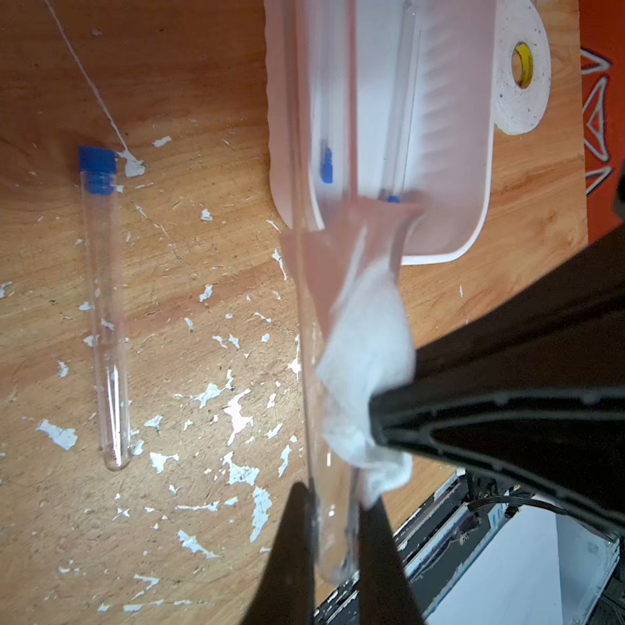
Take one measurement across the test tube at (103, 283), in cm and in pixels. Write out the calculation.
True size ≈ 16.3 cm
Edges: (98, 148), (112, 469)
Size in the image = √((112 - 98)² + (469 - 148)²) = 321 px
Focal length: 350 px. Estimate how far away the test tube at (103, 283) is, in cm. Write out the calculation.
Depth = focal length × true size / size in the image = 350 × 16.3 / 321 = 17.8 cm
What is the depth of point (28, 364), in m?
0.175
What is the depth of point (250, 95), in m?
0.221
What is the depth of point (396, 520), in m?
0.343
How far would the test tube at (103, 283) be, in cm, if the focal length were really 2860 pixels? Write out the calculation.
Depth = focal length × true size / size in the image = 2860 × 16.3 / 321 = 145.2 cm
